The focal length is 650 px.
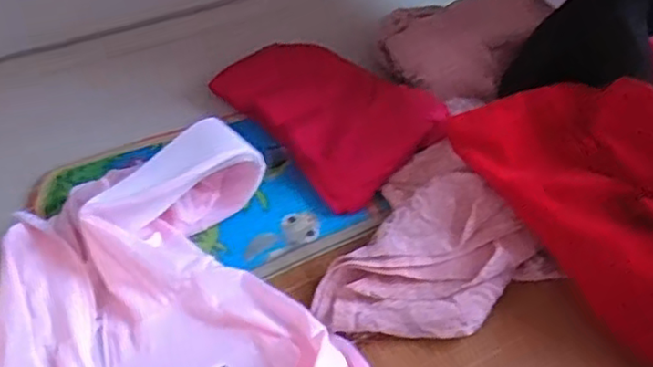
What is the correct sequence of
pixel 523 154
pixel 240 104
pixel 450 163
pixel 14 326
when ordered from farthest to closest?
pixel 240 104 > pixel 450 163 > pixel 523 154 > pixel 14 326

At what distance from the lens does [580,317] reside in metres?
0.574

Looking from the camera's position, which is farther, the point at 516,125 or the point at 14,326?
the point at 516,125

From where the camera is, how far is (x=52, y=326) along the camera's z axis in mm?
538

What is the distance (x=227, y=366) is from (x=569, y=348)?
293 mm

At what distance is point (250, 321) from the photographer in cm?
55.1

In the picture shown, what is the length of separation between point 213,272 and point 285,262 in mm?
68

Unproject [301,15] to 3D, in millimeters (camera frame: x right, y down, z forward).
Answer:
(-36, -241, 929)

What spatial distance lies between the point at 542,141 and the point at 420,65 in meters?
0.172

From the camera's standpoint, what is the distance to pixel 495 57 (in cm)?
71.6

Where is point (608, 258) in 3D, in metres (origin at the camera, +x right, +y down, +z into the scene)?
(0.242, 0.064, 0.554)

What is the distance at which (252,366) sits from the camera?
1.749 feet

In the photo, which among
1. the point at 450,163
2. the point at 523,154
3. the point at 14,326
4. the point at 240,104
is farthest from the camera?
the point at 240,104

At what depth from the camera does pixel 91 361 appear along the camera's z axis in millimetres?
527

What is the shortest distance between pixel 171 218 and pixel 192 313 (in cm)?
10.1

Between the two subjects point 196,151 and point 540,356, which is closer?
point 540,356

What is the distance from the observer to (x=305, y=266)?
0.598 metres

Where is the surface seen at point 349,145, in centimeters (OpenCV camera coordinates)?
(2.4, -3.8, 65.6)

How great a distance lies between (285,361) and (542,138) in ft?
1.006

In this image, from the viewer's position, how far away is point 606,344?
560 mm

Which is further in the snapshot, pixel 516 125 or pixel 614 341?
pixel 516 125

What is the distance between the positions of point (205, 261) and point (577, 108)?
37.7 cm

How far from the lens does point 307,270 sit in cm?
59.7
